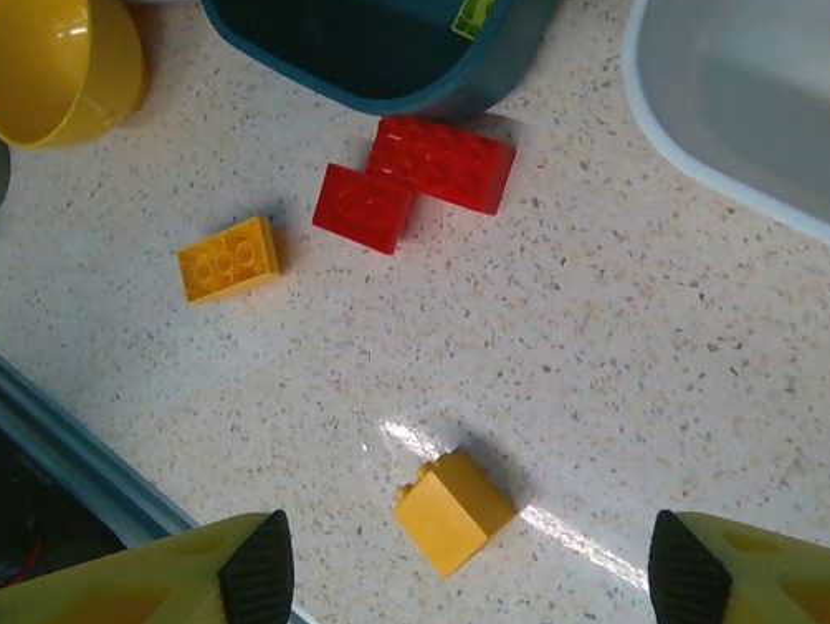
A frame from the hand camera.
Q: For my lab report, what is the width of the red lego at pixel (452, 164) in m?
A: about 0.030 meters
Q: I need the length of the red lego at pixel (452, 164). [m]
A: about 0.065 meters
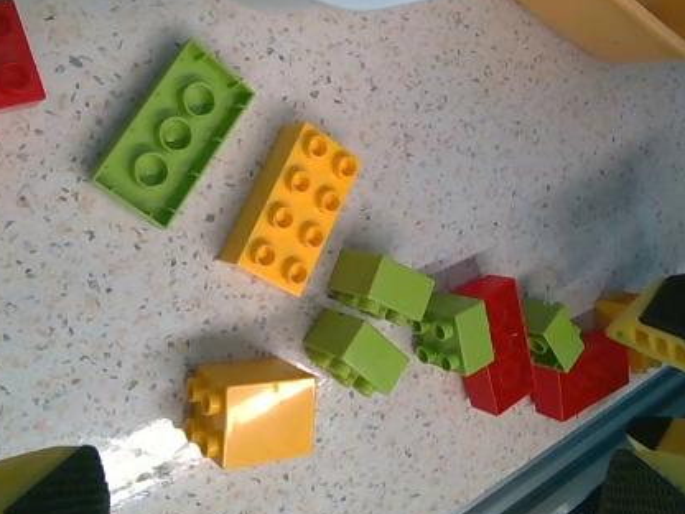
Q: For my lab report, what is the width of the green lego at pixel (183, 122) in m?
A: about 0.030 meters
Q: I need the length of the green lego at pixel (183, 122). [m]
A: about 0.063 meters
